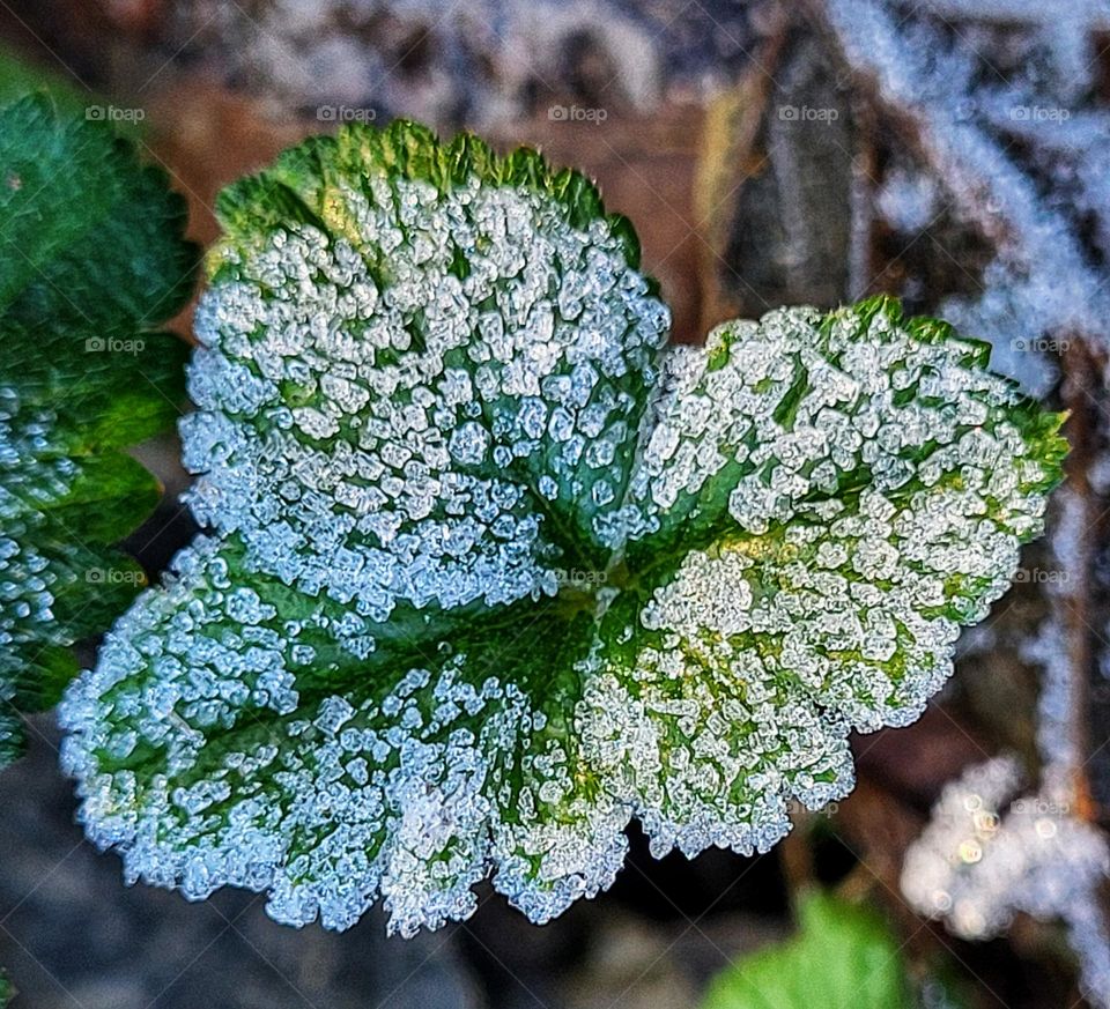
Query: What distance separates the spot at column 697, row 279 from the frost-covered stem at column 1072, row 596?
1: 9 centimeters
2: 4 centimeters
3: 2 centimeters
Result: 3: 2 centimeters
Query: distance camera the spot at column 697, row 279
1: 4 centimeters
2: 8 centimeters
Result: 2: 8 centimeters
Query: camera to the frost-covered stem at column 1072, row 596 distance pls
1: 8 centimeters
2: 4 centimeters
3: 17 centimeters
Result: 1: 8 centimeters
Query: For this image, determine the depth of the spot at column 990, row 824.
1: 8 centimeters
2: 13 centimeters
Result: 1: 8 centimeters
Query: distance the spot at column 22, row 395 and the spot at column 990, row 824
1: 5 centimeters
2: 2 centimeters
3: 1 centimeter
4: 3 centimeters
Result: 1: 5 centimeters
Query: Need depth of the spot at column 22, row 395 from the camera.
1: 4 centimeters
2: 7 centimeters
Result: 2: 7 centimeters
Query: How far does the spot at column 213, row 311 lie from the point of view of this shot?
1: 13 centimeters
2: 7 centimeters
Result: 2: 7 centimeters
